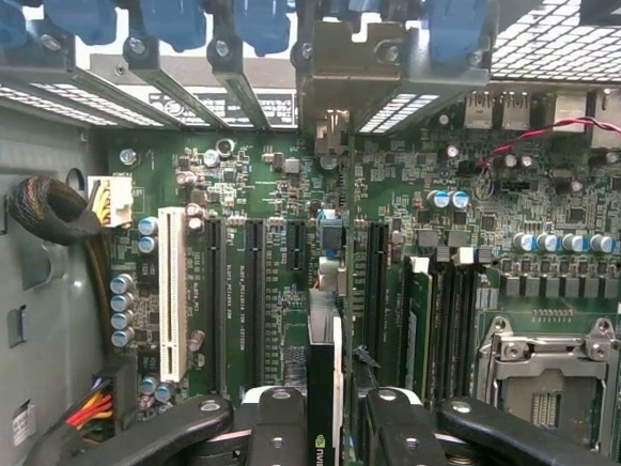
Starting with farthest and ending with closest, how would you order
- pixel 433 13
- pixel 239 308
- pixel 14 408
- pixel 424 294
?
pixel 239 308
pixel 424 294
pixel 14 408
pixel 433 13

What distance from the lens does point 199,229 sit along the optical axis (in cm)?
20.6

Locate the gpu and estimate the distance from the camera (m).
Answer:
[321,387], 0.125 m

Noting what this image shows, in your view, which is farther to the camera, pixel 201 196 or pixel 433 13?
pixel 201 196

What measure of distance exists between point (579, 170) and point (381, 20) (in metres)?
0.168

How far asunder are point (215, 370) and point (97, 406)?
0.056 m

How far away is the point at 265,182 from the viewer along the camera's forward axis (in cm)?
21.2

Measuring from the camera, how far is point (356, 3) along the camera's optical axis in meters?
0.094

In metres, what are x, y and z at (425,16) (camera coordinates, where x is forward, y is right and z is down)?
(0.093, 0.026, -0.048)

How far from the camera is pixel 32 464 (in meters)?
0.158

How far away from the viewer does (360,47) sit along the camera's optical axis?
0.330 ft

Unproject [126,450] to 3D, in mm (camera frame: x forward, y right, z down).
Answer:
(82, -36, 43)

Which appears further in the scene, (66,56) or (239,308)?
(239,308)

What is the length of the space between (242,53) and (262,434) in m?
0.086

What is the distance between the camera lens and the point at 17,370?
0.157 meters

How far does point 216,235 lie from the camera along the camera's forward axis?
210 mm

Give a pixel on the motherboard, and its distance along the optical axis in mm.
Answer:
(286, 183), 212 mm

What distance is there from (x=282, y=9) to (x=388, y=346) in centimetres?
17.6

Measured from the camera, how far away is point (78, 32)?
0.092 m
